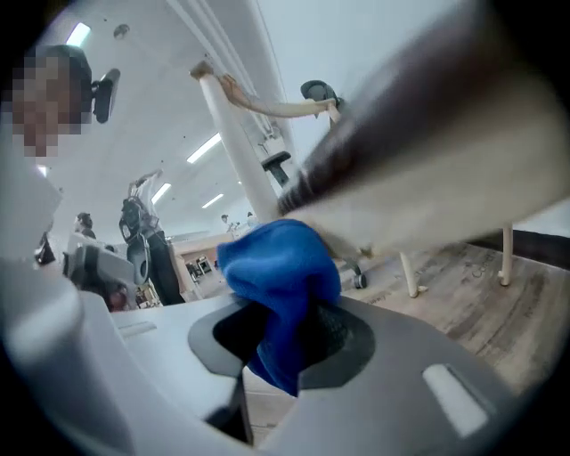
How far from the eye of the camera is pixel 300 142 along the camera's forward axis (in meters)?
2.492

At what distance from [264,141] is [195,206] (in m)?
4.047

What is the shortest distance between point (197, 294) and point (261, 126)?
3.641 m

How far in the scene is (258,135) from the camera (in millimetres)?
3752

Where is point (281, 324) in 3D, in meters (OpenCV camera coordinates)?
(-0.002, 0.064, 0.075)

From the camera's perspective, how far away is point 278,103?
27.0 centimetres

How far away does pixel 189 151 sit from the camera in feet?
10.285

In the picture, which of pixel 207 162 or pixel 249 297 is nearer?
pixel 249 297

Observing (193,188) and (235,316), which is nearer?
(235,316)

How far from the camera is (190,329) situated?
0.145 ft

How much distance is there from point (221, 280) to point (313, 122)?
3.064 m

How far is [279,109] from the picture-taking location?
0.895 feet

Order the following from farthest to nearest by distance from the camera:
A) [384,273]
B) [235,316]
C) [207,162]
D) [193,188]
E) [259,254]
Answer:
[193,188], [207,162], [384,273], [259,254], [235,316]

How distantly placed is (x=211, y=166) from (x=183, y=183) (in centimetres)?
119.8

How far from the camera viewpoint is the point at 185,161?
3361mm

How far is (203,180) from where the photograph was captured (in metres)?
4.572

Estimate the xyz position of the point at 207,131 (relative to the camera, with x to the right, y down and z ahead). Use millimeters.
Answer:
(-2054, -2470, 2866)

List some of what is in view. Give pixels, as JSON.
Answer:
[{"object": "chair seat", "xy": [419, 152]}]
